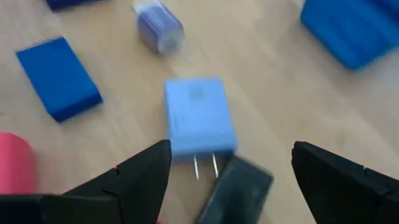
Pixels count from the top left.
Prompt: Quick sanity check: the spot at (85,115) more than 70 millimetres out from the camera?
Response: yes

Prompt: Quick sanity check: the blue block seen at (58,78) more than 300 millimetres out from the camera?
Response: no

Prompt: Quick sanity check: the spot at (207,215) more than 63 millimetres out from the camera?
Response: yes

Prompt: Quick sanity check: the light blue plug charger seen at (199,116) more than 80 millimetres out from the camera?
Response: yes

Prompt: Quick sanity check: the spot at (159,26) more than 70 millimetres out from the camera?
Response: yes

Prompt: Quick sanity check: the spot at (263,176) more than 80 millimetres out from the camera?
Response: yes

